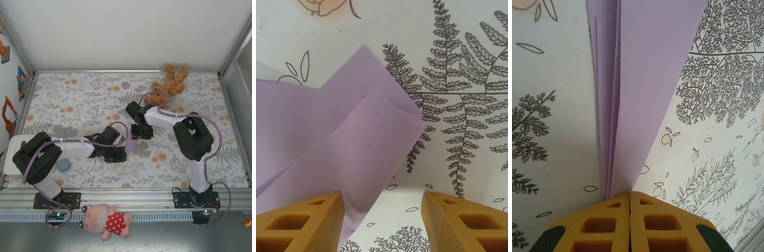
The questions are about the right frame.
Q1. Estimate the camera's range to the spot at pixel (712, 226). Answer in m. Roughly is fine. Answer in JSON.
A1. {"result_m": 0.06}

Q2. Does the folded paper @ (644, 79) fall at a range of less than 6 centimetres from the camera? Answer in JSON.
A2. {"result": false}

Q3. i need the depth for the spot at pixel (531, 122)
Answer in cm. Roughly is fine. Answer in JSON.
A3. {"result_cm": 6}

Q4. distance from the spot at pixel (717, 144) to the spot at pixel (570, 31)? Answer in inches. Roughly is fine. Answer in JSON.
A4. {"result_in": 4}

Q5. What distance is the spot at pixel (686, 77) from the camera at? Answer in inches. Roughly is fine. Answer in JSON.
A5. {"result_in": 4}

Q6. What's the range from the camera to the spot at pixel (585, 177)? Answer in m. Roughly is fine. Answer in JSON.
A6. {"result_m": 0.08}

